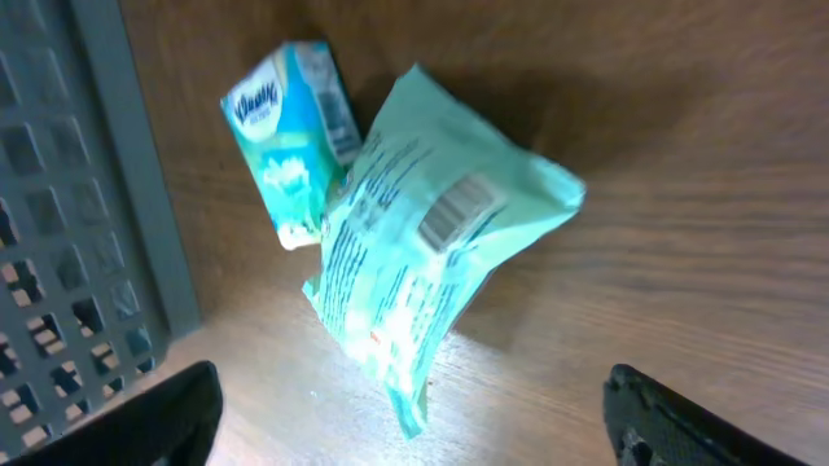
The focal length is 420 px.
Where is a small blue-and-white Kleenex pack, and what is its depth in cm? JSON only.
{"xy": [292, 135], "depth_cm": 16.4}
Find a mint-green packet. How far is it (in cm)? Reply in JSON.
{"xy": [428, 246], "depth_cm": 12.6}
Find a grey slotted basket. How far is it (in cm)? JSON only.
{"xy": [78, 194], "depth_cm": 26.0}
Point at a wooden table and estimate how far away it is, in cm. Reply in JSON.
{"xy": [700, 260], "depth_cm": 12.2}
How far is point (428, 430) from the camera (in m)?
0.22
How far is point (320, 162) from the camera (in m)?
0.16
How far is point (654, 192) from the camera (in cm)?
12.4
